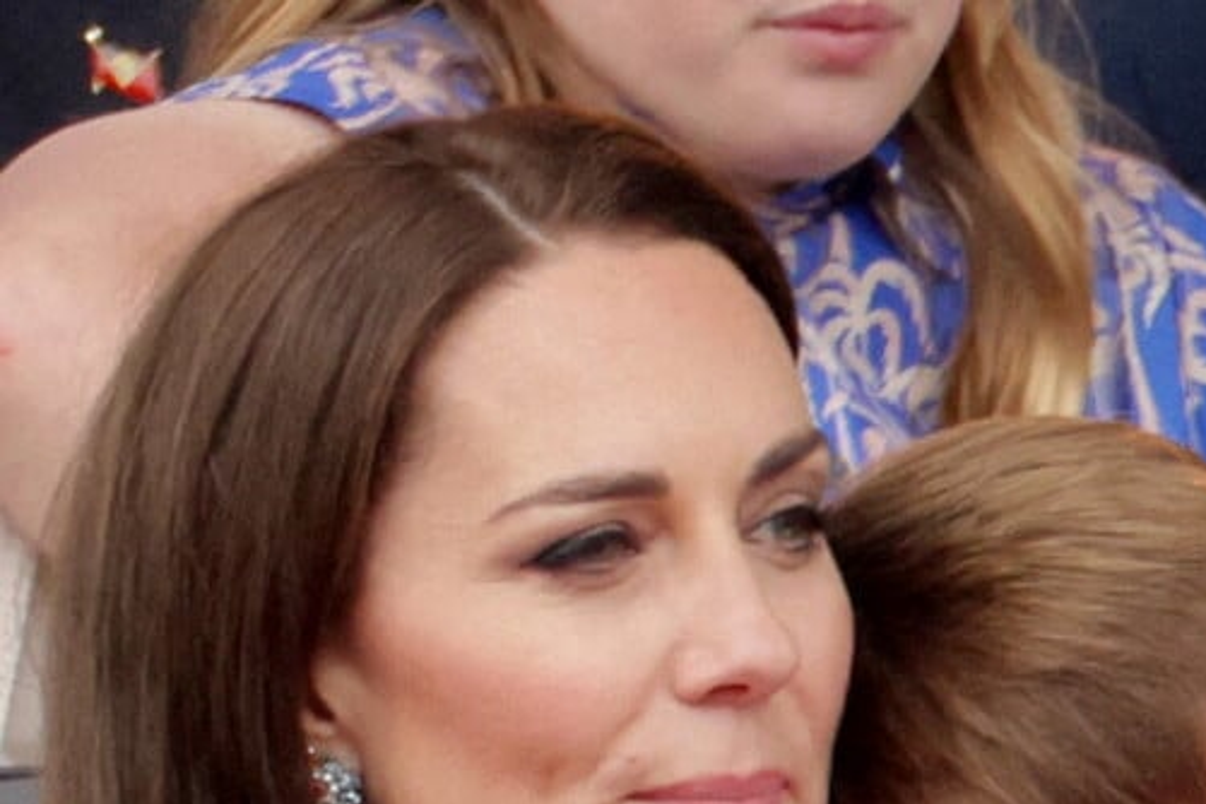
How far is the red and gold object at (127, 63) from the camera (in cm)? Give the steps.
Edges: (99, 25), (99, 95)
Physical span ≈ 2.0 cm
Apparent span = 95 − 25 = 70 px
Focal length ≈ 30700 px
Depth = focal length × physical span / apparent span = 30700 × 2.0 / 70 = 877.1 cm
